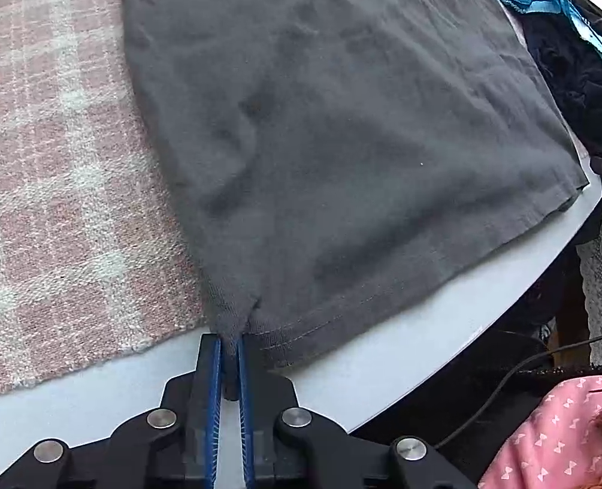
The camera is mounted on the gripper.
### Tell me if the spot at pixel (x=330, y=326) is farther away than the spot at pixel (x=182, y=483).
Yes.

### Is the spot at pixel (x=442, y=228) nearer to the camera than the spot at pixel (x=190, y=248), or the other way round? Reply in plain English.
The spot at pixel (x=190, y=248).

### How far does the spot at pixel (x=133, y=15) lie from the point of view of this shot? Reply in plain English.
Around 14.3 cm.

